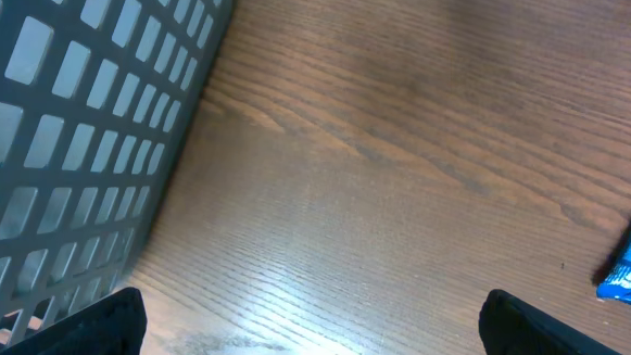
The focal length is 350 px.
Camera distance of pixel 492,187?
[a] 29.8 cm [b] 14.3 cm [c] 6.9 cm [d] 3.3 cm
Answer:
[a]
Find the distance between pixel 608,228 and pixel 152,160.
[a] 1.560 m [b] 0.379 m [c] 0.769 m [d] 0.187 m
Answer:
[b]
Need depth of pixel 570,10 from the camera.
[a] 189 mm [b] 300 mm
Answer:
[b]
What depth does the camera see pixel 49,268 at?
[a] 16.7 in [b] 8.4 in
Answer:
[b]
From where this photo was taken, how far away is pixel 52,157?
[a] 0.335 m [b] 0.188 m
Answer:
[b]
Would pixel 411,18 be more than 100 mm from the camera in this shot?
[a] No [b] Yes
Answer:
[b]
